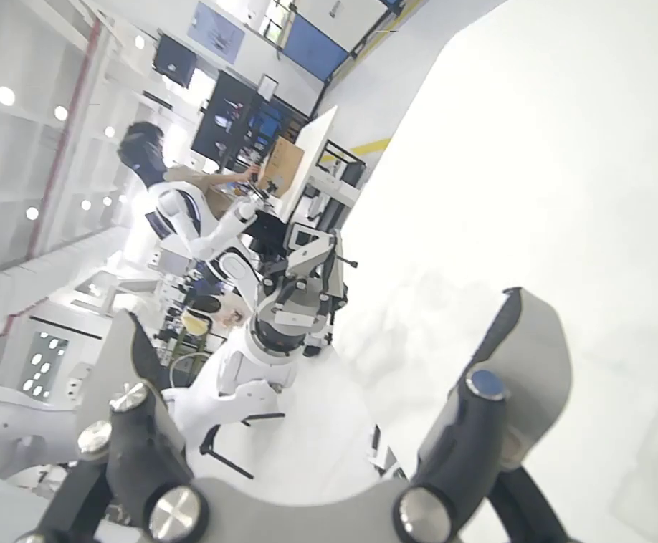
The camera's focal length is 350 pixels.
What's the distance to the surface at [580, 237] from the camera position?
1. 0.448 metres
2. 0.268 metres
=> 2
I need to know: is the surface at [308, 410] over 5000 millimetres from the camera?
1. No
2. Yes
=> 1
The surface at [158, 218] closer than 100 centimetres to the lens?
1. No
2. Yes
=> 1
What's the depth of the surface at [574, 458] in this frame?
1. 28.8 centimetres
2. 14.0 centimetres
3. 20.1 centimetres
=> 3
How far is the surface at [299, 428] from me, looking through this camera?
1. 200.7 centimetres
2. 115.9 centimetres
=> 1
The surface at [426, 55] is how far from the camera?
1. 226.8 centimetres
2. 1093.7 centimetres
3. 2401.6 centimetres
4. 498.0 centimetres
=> 1
